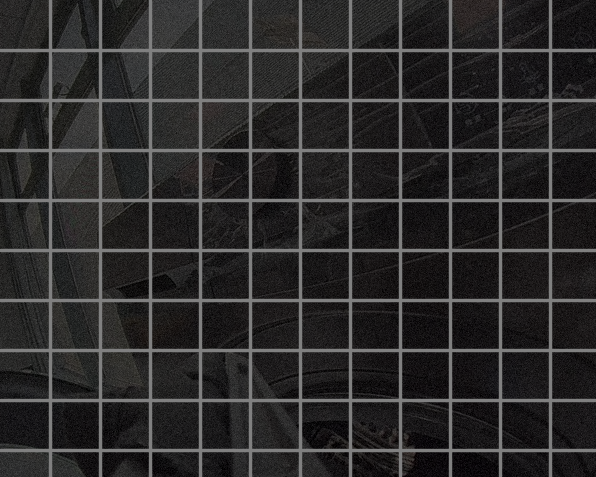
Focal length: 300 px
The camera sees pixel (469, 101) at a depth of 13.5 centimetres.
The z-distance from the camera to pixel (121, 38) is 124.0 centimetres.
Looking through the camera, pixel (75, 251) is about 191.4 centimetres away.
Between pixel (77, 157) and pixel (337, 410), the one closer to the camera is pixel (337, 410).
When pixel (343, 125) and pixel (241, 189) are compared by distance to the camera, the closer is pixel (343, 125).
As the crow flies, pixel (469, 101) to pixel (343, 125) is 6.9 centimetres.
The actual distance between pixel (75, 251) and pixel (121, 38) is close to 160.1 centimetres.
